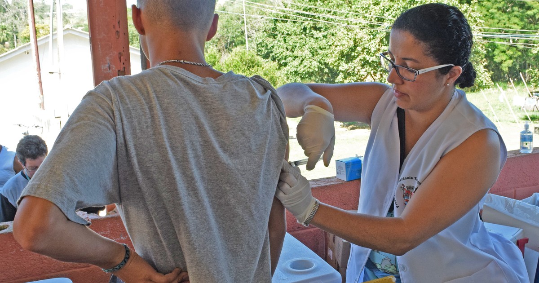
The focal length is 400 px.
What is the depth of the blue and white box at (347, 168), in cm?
287.7
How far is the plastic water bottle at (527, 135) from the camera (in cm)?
343.9
